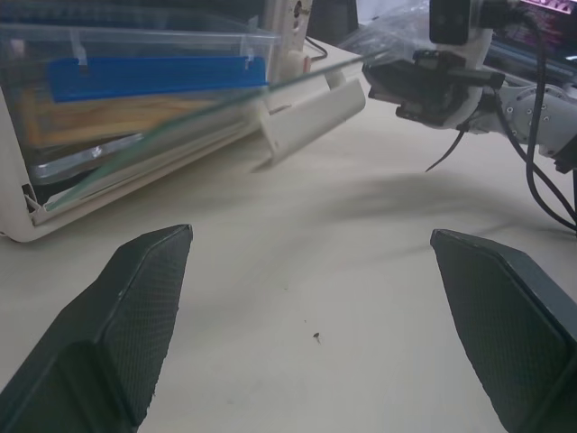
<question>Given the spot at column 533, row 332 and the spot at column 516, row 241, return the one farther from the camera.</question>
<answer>The spot at column 516, row 241</answer>
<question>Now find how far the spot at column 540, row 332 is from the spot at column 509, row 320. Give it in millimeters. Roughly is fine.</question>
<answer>7 mm</answer>
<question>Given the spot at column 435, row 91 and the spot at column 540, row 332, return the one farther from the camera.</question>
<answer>The spot at column 435, row 91</answer>
